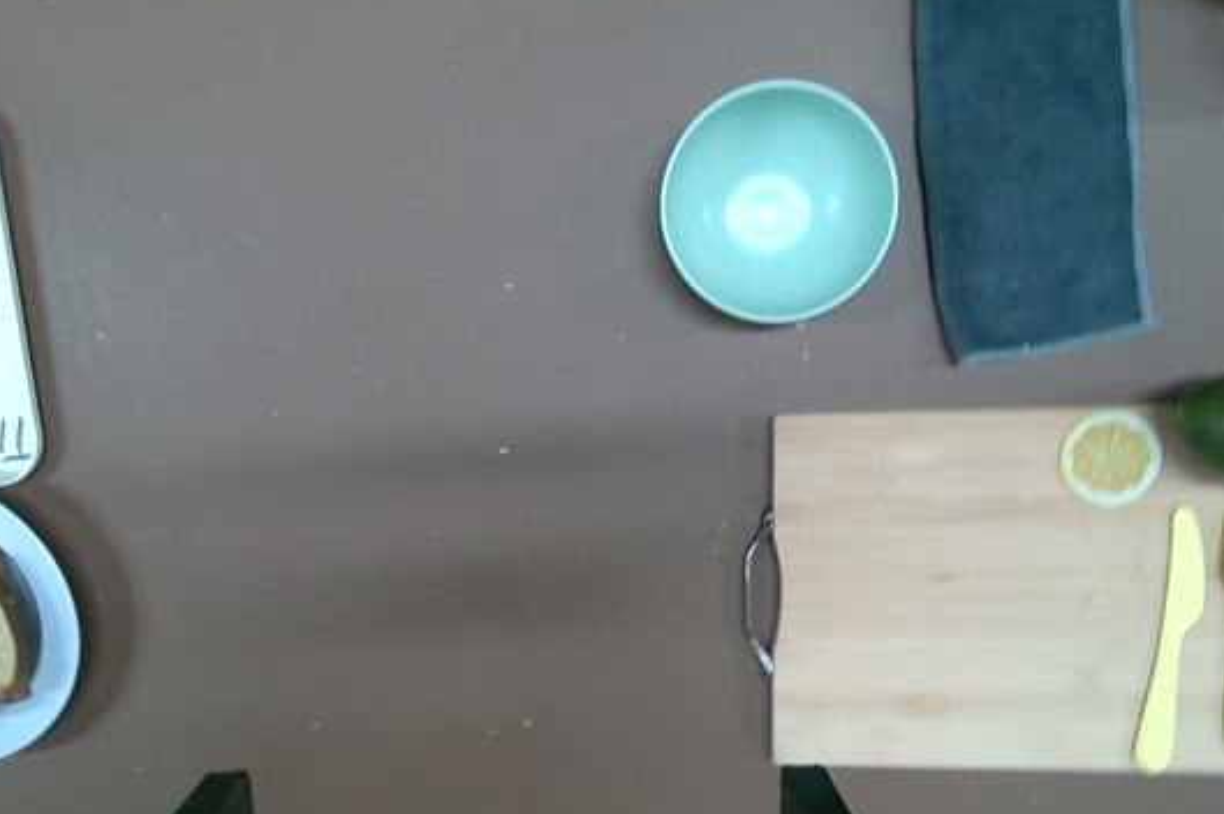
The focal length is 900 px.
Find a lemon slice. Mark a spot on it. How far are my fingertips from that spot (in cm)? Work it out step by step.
Where the fingertips would meet: at (520, 782), depth ≈ 16.4 cm
Lemon slice: at (1111, 452), depth ≈ 54.8 cm
Forward = object depth − fingertip depth = 54.8 − 16.4 = 38.4 cm
Right of the fingertips ≈ 33.9 cm
Down from the fingertips ≈ -6.3 cm
Total distance = √(forward² + right² + down²) = √(38.4² + 33.9² + (-6.3)²) = 51.6 cm
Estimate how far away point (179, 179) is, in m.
0.593
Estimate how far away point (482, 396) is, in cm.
59.5
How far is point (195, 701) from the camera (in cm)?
65.5
